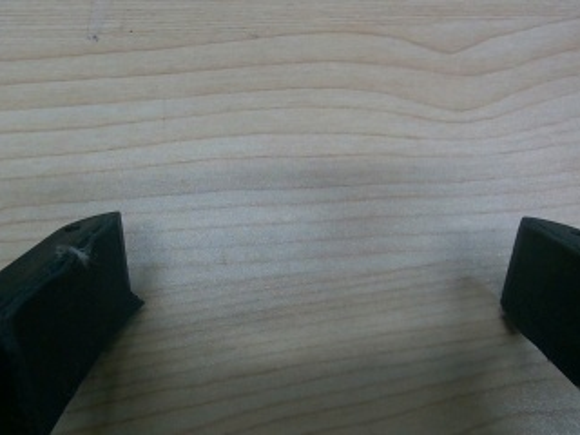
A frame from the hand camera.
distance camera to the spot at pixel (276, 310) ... 9.6 cm.
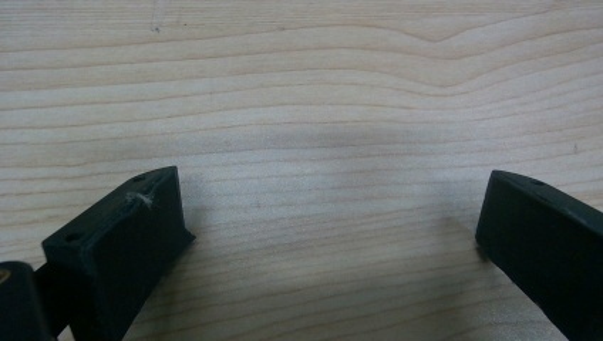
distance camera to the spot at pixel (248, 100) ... 11.9 cm.
